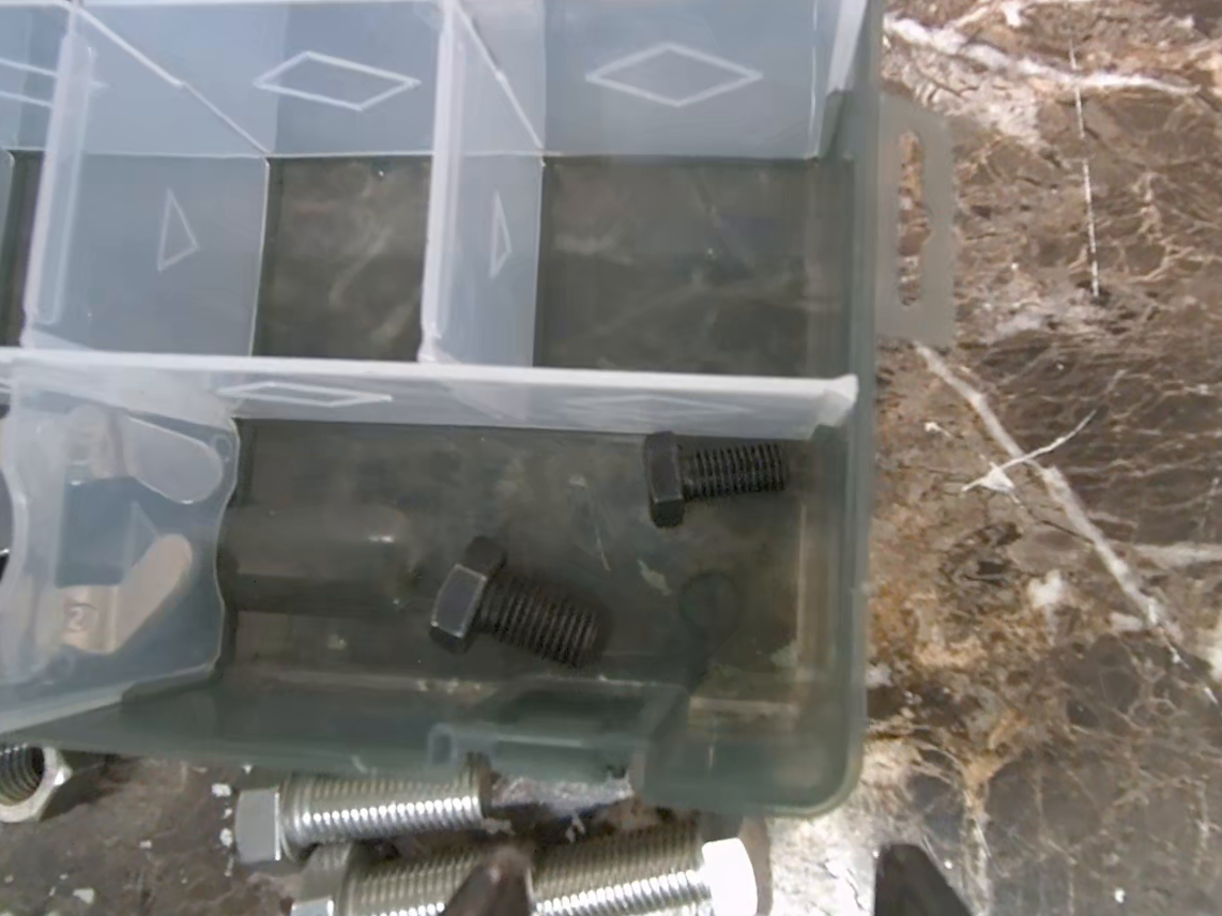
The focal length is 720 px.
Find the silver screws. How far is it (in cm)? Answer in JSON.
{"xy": [365, 808], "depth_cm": 15.7}
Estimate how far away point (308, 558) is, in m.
0.179
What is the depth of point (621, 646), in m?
0.172
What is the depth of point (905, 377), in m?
0.174
